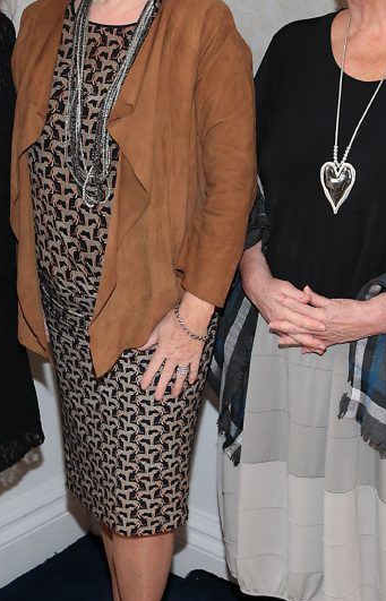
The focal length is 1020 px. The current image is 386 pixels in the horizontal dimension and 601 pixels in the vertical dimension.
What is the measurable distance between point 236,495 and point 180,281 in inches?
19.9

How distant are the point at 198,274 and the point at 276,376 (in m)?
0.30

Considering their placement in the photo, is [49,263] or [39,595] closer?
[49,263]

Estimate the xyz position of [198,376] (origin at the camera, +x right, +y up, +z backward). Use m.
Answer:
(0.01, -0.15, -1.99)

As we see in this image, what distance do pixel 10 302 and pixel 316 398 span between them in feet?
2.08

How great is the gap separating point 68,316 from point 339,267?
0.52 meters

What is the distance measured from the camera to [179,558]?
2807 millimetres

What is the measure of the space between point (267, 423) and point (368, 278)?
0.37 m

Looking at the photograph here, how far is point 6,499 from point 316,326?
121cm

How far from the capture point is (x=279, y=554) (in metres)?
2.12

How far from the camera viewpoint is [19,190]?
6.30 ft

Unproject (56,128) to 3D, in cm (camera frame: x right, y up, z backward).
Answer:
(-25, 32, -186)

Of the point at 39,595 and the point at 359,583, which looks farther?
the point at 39,595

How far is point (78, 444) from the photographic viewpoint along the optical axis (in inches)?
82.5

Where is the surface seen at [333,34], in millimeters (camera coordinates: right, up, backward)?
(272, 515, -1960)

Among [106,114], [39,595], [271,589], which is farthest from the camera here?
[39,595]

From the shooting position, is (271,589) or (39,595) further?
(39,595)

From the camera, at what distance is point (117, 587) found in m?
2.19

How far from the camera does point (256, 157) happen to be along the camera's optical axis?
1936 millimetres

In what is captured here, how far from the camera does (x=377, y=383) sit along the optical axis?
187cm

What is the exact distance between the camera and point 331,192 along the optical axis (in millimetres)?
1880

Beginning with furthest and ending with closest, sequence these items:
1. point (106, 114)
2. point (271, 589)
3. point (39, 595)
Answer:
point (39, 595) → point (271, 589) → point (106, 114)

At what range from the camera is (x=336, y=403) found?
6.36 feet
